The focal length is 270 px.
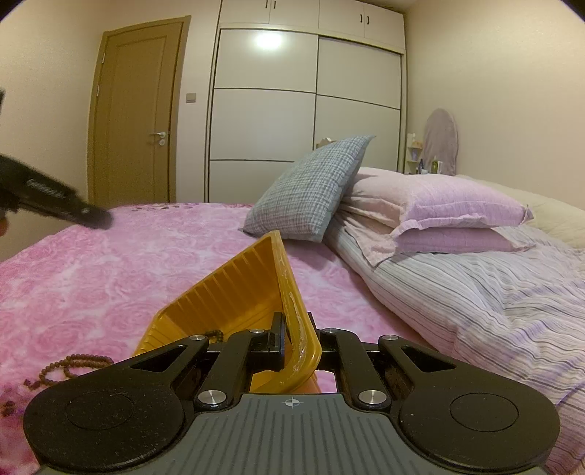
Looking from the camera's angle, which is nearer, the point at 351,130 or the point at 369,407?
the point at 369,407

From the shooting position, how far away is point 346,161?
0.742 metres

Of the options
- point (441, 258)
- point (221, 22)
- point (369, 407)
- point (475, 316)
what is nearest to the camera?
point (369, 407)

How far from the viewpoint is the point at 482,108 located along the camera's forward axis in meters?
1.297

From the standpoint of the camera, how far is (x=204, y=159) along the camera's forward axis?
81.74 inches

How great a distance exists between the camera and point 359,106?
2142 mm

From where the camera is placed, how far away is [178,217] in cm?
105.3

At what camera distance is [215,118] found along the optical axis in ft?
6.550

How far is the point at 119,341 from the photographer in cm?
30.9

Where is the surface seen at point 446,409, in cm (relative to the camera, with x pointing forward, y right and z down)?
(4.5, 3.3, 3.3)

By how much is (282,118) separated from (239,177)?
2.024 ft

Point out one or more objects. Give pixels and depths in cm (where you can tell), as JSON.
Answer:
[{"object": "pink bedspread", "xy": [109, 277], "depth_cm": 50.6}, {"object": "yellow tray", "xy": [234, 299], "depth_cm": 32.0}, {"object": "brown bead strand", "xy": [69, 365]}]

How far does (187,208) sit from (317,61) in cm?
178.2

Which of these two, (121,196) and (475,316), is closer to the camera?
(475,316)

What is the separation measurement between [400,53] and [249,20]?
1450 mm

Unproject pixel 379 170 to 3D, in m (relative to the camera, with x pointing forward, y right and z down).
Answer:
(0.956, 0.327, -0.305)

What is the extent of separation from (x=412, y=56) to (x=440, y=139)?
1.013m

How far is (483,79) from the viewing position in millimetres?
1209
